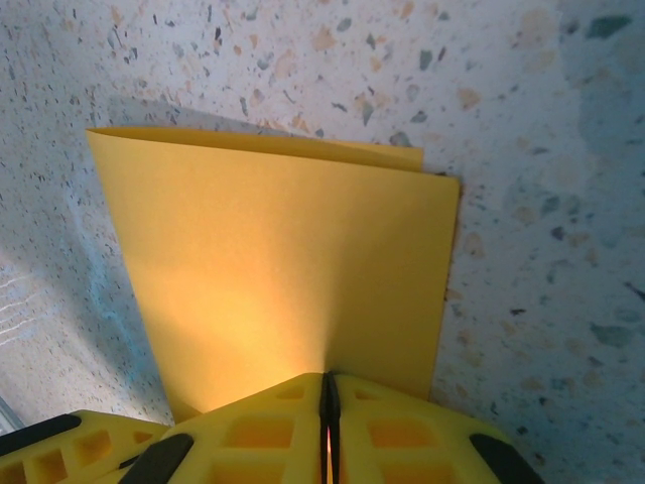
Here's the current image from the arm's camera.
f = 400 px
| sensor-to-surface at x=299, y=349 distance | 9.5 cm |
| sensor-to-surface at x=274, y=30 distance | 7.0 cm |
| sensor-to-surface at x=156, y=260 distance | 11.9 cm |
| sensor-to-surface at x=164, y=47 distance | 8.8 cm |
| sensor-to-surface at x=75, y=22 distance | 10.6 cm |
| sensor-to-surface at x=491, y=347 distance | 6.6 cm |
